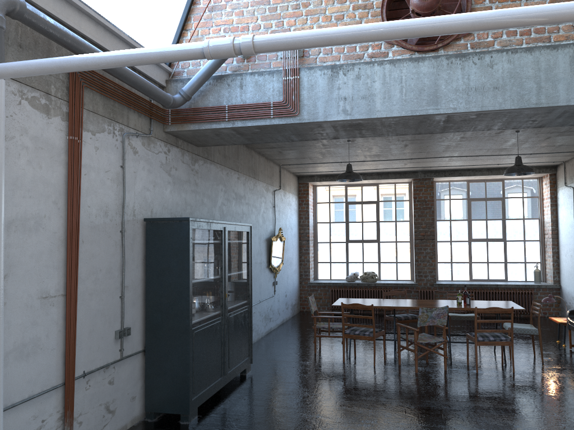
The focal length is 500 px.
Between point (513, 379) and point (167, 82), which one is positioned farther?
point (513, 379)

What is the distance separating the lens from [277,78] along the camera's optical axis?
6009mm

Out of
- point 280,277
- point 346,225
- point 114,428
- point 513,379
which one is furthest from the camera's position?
point 346,225

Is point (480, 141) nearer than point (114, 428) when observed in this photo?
No

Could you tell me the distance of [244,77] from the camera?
6.10 metres

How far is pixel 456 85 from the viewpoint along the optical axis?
5.53 m

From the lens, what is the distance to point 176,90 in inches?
248

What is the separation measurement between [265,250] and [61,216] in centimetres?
670

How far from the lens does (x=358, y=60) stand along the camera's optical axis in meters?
5.90

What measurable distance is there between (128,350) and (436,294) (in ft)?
32.5

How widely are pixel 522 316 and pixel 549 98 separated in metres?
9.16

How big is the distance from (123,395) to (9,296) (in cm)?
203

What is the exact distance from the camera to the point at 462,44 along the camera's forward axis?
563 cm

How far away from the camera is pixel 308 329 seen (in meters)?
11.3

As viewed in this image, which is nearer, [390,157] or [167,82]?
[167,82]

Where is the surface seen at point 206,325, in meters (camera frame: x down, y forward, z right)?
(1.34, 6.06, -0.99)

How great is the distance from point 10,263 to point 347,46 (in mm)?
4274

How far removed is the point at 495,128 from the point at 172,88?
414 centimetres

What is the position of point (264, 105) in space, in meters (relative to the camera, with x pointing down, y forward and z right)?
(-1.33, 6.03, -0.27)

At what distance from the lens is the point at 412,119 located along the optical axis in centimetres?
582

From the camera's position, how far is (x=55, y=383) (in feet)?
14.0

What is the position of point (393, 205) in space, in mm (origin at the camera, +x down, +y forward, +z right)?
(-288, 14574, 3114)

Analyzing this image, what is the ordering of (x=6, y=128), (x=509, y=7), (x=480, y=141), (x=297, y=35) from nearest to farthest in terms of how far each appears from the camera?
1. (x=297, y=35)
2. (x=6, y=128)
3. (x=509, y=7)
4. (x=480, y=141)
